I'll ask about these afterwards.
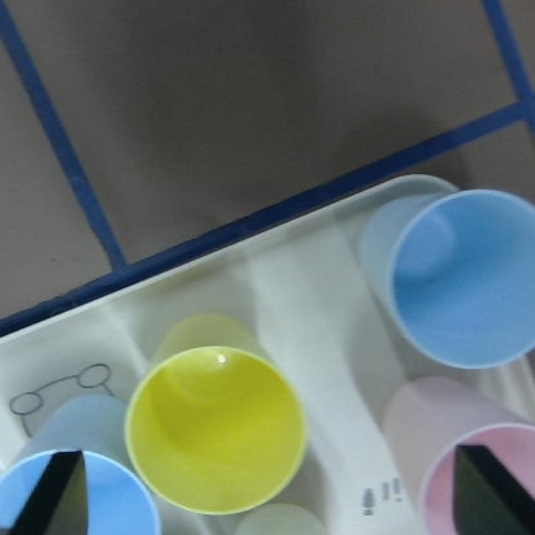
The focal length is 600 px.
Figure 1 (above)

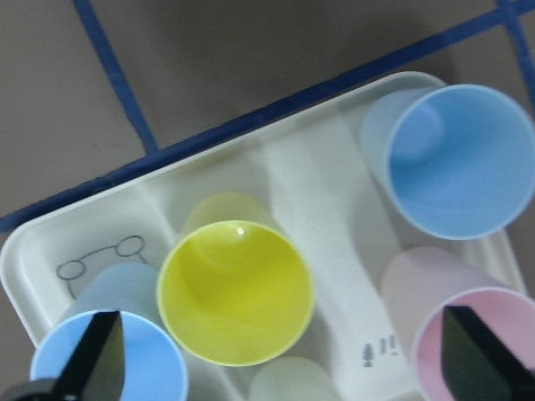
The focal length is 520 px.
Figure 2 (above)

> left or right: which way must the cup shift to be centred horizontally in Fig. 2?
left
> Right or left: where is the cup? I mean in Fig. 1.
right
